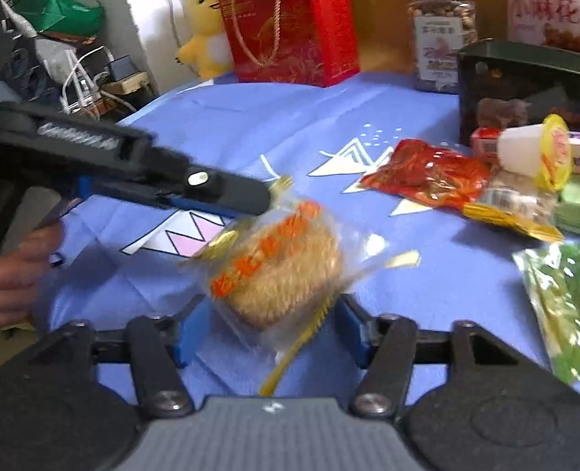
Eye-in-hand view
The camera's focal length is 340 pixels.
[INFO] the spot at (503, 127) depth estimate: 9 inches
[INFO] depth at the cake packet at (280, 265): 5 inches
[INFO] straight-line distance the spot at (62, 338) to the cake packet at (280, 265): 3 inches
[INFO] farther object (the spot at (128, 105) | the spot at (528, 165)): The spot at (128, 105)
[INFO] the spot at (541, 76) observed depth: 7 inches
